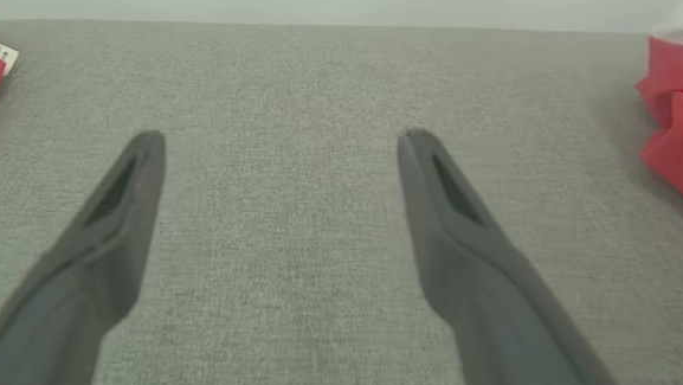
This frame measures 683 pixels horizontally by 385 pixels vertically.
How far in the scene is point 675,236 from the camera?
26.7 cm

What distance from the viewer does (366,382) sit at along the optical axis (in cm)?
20.4

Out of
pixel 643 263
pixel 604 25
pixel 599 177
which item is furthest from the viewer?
pixel 604 25

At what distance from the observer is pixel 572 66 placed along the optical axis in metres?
0.40

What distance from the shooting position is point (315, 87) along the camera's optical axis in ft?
1.13

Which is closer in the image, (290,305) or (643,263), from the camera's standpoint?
(290,305)

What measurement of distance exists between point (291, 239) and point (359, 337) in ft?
0.17

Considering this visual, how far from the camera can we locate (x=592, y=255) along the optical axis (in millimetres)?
255

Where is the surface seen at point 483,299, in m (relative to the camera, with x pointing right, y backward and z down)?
(0.019, -0.081, 0.014)

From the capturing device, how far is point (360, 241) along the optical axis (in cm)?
24.7

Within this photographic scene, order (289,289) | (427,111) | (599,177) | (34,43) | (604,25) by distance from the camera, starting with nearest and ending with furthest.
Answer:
(289,289)
(599,177)
(427,111)
(34,43)
(604,25)

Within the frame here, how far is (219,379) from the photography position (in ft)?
0.65

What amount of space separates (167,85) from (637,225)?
0.848ft

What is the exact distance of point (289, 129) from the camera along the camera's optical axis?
30.6 centimetres

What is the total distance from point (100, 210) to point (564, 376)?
0.07 metres

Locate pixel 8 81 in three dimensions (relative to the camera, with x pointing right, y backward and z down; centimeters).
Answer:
(-20.9, -33.5, -6.9)

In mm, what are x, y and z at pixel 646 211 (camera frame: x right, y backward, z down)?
(139, -279, 8)

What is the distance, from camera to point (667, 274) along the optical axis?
250mm

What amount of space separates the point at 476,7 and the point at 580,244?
42.0 cm

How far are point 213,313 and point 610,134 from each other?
237mm

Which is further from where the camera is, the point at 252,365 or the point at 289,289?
the point at 289,289

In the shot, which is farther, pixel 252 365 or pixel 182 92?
pixel 182 92

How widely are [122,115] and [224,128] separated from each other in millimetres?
59
